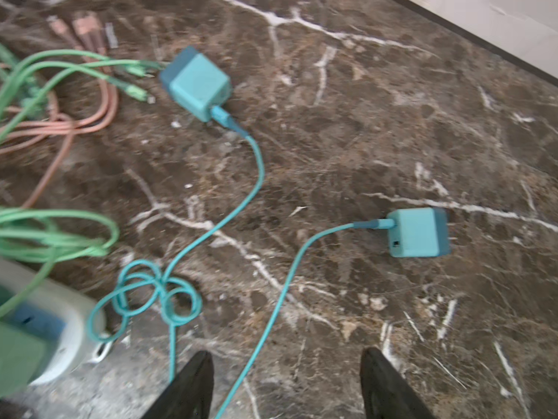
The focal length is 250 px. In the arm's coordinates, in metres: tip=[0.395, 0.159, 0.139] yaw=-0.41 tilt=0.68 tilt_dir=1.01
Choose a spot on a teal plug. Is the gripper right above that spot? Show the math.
Teal plug: at (195, 81)
Where the gripper would land: (266, 313)
Error right in the picture ≈ -0.066 m
Error up in the picture ≈ 0.182 m
Picture right, in the arm's axes = (cos(yaw), sin(yaw)) = (cos(-0.41), sin(-0.41)) = (0.917, -0.399)
Picture up, in the arm's axes = (-sin(yaw), cos(yaw)) = (0.399, 0.917)
Move = error right · picture right + error up · picture up = -0.066 · (0.917, -0.399) + 0.182 · (0.399, 0.917) = (0.012, 0.193) m
Target = tip + move = (0.395, 0.159) + (0.012, 0.193) = (0.407, 0.352) m
Length of the move = √(0.012² + 0.193²) = 0.193 m
Lined up (within 0.02 m)? 0.193 ≥ 0.02, so no
